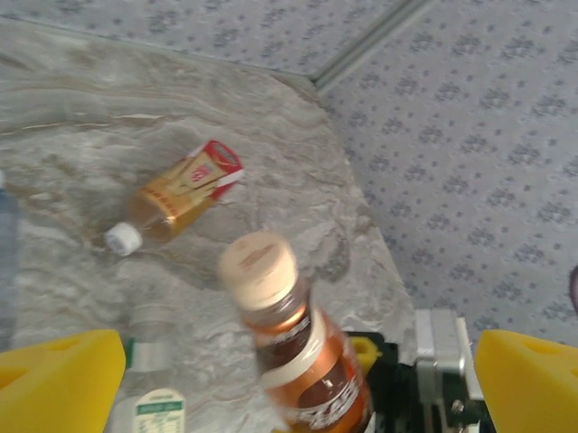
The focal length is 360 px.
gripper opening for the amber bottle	2.5in
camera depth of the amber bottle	15.0in
